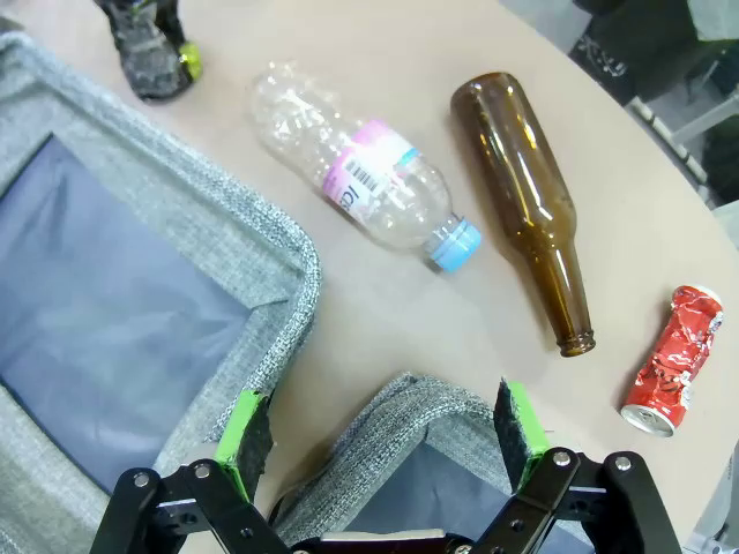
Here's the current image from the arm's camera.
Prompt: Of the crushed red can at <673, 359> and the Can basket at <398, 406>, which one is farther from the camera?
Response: The crushed red can

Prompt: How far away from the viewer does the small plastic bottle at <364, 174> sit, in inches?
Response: 8.8 in

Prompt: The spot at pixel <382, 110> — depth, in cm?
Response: 28.3 cm

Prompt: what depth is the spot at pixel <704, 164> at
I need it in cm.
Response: 135.4 cm

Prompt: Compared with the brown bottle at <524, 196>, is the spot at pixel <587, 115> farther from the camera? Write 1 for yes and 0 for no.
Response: 1

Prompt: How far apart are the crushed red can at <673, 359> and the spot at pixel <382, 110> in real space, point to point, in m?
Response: 0.296 m

